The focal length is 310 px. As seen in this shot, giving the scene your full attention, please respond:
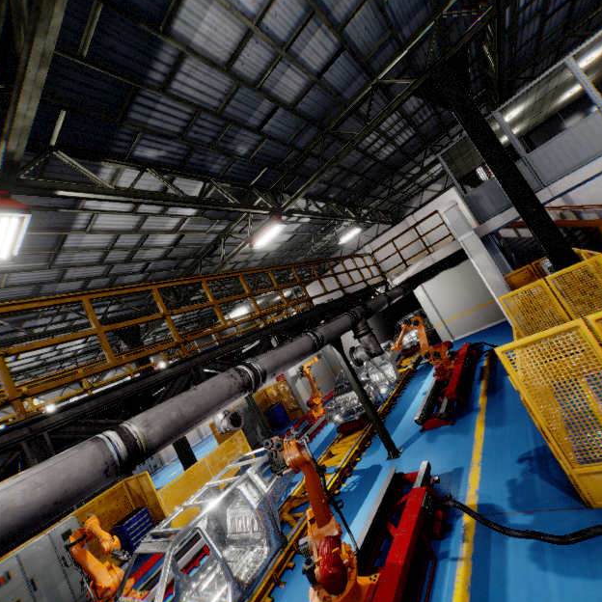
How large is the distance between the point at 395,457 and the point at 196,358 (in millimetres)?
5554

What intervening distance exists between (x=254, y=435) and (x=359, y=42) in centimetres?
1549

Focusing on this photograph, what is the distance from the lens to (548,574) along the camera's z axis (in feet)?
11.1

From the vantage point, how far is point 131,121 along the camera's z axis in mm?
6395

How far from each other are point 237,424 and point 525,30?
52.4ft

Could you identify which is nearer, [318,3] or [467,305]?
[318,3]

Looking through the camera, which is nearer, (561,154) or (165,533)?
(165,533)

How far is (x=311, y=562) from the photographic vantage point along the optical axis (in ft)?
12.6

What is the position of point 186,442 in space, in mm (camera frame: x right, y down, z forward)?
(-4619, 5733, 12461)

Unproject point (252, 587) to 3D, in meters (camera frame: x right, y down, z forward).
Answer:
(-0.80, 4.73, 5.06)

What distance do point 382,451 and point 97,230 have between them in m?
10.1

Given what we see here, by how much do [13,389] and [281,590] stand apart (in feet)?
17.2

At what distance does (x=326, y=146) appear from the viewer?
10904mm

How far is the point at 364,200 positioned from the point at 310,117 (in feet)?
32.0

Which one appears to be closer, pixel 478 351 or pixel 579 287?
pixel 579 287

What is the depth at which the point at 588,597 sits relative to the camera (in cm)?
302

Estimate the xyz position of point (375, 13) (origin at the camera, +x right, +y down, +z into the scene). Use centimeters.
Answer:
(167, -641, 693)

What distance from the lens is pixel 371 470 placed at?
752 cm

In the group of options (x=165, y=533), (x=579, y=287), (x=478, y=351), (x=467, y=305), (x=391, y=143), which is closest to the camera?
(x=165, y=533)

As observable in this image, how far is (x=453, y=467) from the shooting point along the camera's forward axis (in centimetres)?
601

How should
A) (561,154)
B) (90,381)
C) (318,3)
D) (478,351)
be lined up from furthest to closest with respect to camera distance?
(90,381) → (478,351) → (561,154) → (318,3)

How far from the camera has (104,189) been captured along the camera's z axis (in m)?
6.33

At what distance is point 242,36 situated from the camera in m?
5.93
